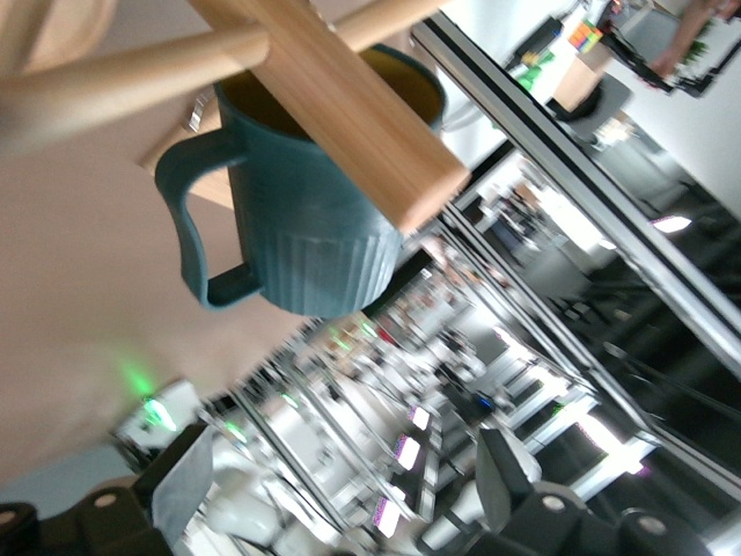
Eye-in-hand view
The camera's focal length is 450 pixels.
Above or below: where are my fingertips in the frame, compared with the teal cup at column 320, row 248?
The fingertips appear below the teal cup at column 320, row 248 in the frame.
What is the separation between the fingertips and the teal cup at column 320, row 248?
The separation between the fingertips and the teal cup at column 320, row 248 measures 7.5cm.
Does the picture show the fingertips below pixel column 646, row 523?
No.
